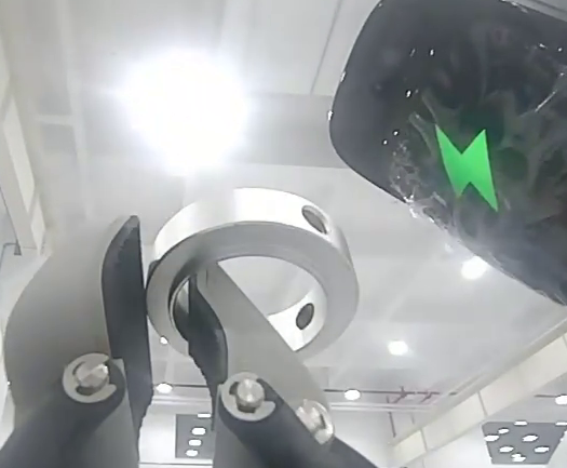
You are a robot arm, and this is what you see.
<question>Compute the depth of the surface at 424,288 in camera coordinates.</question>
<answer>It's roughly 4.969 m from the lens.</answer>
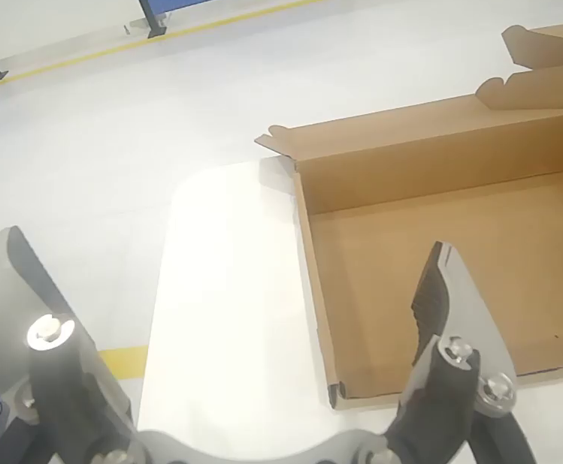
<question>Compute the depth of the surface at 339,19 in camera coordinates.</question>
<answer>It's roughly 2.376 m from the lens.</answer>
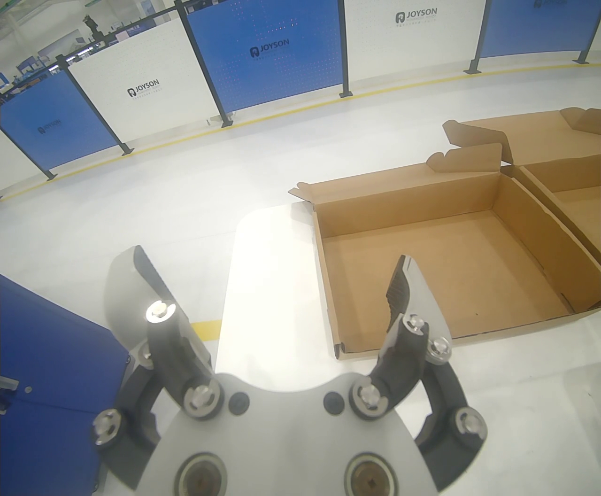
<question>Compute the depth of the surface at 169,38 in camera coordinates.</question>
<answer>It's roughly 2.108 m from the lens.</answer>
